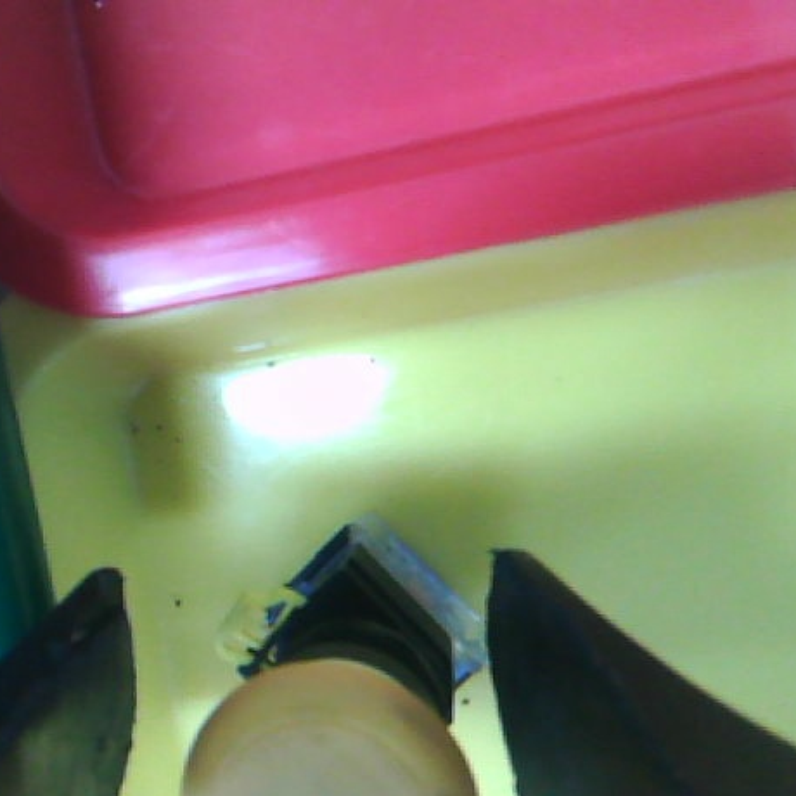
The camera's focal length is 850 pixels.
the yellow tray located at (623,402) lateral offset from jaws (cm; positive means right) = +6.1
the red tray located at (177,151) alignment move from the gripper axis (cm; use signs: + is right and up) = (-3.0, +5.6)
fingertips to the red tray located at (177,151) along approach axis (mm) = 87
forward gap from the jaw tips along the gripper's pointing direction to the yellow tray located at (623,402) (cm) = 6.2
